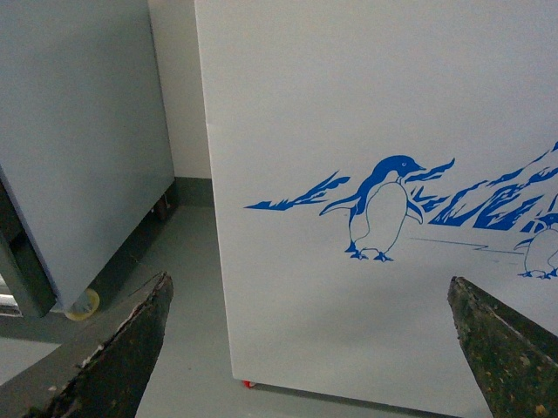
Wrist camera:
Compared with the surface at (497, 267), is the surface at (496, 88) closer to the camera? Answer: Yes
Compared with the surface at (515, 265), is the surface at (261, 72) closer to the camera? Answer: Yes
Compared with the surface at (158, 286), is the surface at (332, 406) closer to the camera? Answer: No
